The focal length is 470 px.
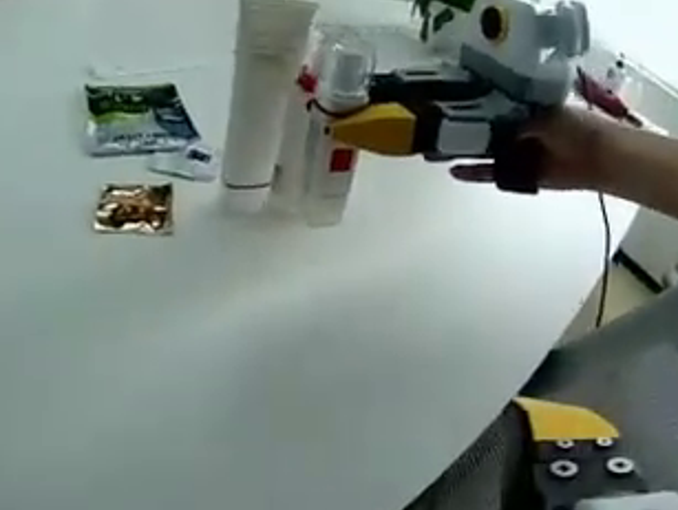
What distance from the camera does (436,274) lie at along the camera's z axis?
1.356 ft

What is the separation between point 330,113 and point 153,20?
0.66 meters

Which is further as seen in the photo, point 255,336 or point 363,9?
point 363,9

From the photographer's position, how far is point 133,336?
0.28m

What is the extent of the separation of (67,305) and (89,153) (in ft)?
0.62

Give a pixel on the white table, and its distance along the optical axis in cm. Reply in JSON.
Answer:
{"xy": [76, 354], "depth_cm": 25.0}

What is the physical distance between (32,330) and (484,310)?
35.5cm

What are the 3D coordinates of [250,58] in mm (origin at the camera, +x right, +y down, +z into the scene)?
(-58, -136, 297)

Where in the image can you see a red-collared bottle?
(297,140)

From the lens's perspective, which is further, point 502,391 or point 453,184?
point 453,184

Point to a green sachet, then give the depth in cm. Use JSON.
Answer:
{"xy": [142, 118], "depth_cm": 45.7}

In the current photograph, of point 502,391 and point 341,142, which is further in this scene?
point 502,391

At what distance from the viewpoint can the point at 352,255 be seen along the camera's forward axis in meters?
0.40

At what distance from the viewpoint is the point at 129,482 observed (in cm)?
20.9

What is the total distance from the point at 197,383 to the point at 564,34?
1.048ft

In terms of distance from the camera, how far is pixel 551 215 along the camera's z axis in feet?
1.88

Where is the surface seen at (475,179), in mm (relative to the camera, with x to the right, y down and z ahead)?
(109, -56, 353)

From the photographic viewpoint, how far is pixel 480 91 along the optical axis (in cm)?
30.2

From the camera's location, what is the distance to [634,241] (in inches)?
84.54

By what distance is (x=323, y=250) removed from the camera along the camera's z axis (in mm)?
393
